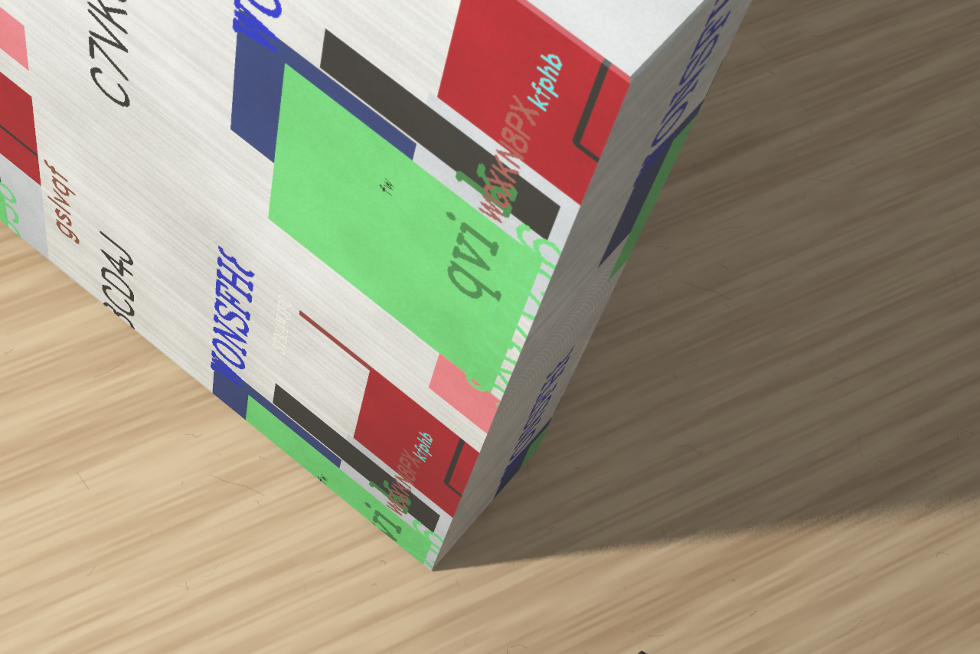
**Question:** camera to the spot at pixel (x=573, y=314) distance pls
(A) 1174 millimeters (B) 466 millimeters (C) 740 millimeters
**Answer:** B

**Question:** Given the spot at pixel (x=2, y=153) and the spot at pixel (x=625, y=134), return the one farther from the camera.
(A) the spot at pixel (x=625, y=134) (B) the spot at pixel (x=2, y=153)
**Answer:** B

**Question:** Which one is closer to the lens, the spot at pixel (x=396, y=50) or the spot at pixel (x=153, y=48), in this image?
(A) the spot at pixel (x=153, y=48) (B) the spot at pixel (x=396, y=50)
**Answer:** B

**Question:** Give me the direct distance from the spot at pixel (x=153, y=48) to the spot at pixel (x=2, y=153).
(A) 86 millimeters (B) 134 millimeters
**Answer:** B

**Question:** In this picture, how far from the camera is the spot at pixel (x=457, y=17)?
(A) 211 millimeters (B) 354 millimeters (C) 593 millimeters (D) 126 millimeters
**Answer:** B

